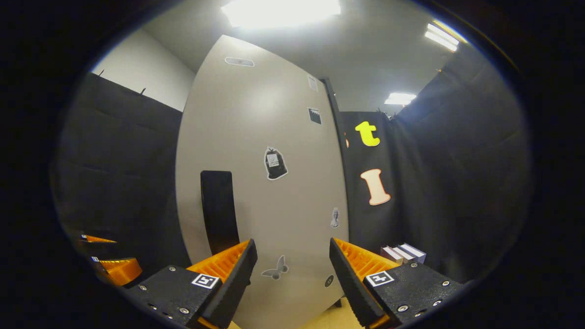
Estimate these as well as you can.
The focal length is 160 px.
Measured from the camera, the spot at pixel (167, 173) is 55.8 centimetres away.
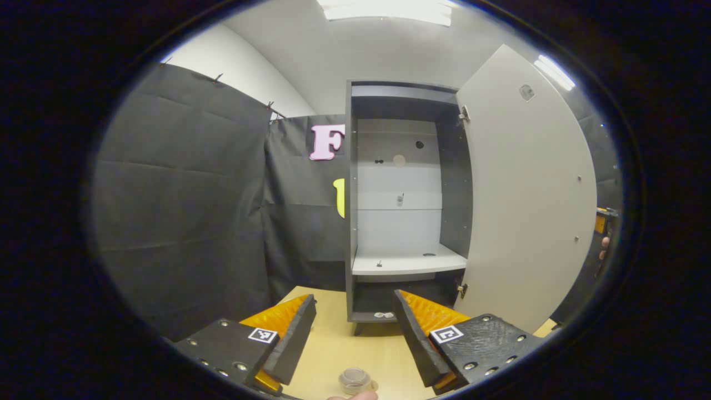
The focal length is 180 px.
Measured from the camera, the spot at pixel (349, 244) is 47.0 centimetres away.
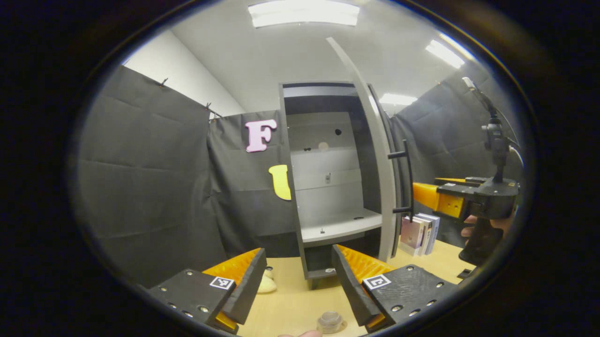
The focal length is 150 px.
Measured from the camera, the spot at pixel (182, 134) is 87.6 centimetres away.
